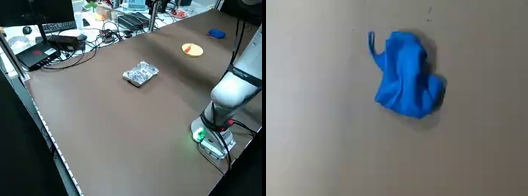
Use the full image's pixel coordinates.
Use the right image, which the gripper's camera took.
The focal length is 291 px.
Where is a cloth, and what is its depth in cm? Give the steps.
Pixel: (405, 76)
Edge pixels: (403, 31), (413, 117)
Apparent size = √((413 − 403)² + (117 − 31)²) = 87 px
Physical size ≈ 15.7 cm
Depth = focal length × physical size ÷ apparent size = 291 × 15.7 ÷ 87 = 52.5 cm
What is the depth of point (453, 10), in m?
0.535
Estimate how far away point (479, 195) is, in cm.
59.3
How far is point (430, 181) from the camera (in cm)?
59.1
